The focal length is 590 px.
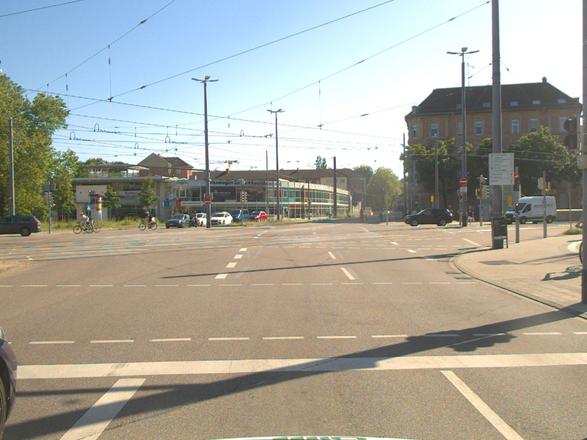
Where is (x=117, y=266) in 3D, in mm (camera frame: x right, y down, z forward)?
(-5132, 1300, 17234)

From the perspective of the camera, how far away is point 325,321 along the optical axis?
28.4ft

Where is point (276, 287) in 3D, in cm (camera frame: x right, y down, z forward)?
(-38, 138, 1276)

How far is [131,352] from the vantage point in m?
6.64

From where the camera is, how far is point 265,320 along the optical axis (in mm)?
8643

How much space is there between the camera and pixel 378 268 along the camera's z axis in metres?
17.2

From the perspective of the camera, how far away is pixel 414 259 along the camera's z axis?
20.0 m

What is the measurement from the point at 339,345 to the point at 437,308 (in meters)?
3.40

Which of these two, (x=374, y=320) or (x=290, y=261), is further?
(x=290, y=261)

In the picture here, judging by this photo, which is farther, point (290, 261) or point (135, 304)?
point (290, 261)

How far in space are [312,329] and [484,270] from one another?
983 cm

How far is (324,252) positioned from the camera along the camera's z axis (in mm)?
22607

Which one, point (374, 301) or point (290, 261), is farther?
point (290, 261)

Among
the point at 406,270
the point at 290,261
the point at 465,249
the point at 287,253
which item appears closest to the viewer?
the point at 406,270

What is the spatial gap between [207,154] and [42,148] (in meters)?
27.4

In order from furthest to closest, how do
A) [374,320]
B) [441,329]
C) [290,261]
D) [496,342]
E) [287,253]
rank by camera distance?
1. [287,253]
2. [290,261]
3. [374,320]
4. [441,329]
5. [496,342]

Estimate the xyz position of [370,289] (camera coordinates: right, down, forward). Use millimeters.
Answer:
(1599, 1382, 12353)

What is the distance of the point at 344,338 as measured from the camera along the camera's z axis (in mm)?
7474

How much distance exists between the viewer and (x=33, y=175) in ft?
241

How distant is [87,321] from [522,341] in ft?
19.4

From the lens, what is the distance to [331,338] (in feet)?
24.3

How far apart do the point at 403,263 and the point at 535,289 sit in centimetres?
649

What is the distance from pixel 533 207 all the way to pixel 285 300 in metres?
55.1
